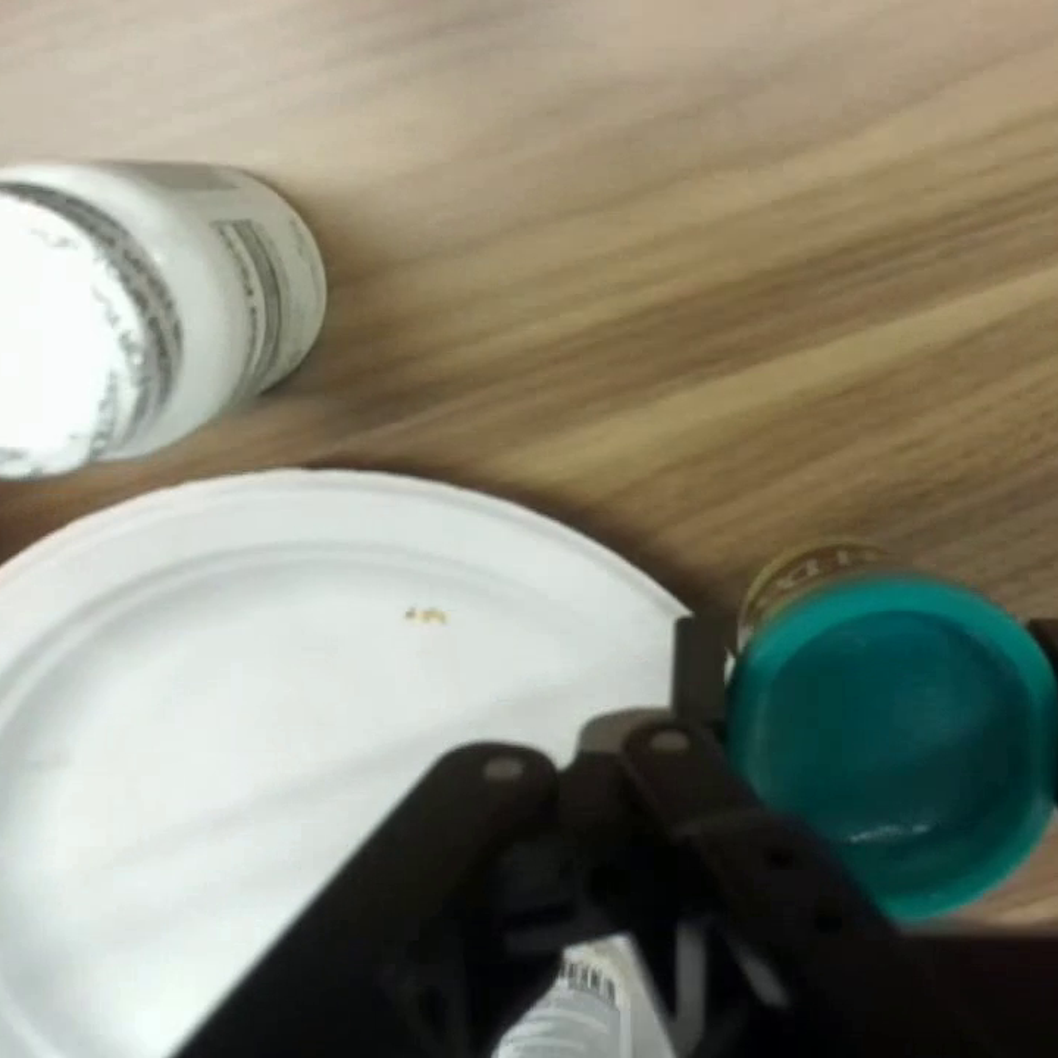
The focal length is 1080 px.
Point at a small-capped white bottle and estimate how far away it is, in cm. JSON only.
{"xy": [85, 296], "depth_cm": 14.3}
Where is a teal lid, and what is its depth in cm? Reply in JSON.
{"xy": [895, 707], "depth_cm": 15.5}
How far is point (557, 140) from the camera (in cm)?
21.8
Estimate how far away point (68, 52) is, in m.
0.21
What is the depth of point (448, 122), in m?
0.22
